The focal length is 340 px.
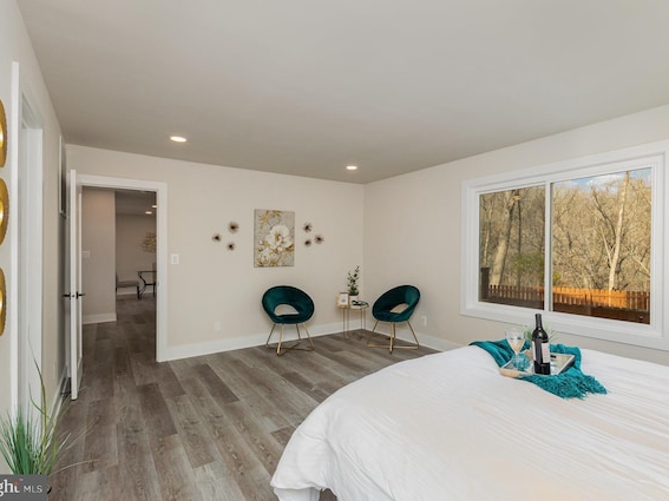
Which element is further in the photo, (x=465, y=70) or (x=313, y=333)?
(x=313, y=333)

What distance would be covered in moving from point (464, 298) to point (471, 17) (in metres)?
3.16

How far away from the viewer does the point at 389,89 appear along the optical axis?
236cm

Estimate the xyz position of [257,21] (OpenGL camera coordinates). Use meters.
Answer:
(-0.37, 1.13, -1.70)

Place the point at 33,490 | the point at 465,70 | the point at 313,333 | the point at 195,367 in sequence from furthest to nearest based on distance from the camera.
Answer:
the point at 313,333 → the point at 195,367 → the point at 465,70 → the point at 33,490

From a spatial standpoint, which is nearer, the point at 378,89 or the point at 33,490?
the point at 33,490

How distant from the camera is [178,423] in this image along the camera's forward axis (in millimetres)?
2617

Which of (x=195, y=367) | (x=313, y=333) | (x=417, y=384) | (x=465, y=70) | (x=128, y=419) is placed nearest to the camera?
(x=417, y=384)

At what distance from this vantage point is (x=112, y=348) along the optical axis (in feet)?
15.1

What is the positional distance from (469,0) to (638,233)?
262 cm

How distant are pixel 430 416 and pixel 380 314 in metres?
3.35

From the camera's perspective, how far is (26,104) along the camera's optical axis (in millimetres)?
1830

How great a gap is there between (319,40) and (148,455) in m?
2.70

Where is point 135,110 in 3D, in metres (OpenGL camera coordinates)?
(-1.58, 1.12, -2.77)

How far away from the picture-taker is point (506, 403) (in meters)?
1.30

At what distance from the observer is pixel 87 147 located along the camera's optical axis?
3.79 m

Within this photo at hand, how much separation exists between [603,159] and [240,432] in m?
3.73

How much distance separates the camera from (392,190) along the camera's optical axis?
518 cm

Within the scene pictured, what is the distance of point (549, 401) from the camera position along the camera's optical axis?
4.34ft

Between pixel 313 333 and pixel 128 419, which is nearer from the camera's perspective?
pixel 128 419

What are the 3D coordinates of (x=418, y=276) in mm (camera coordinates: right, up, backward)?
(1175, -363, -4731)

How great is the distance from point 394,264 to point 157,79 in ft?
12.4

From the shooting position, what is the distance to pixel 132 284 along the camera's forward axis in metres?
9.61
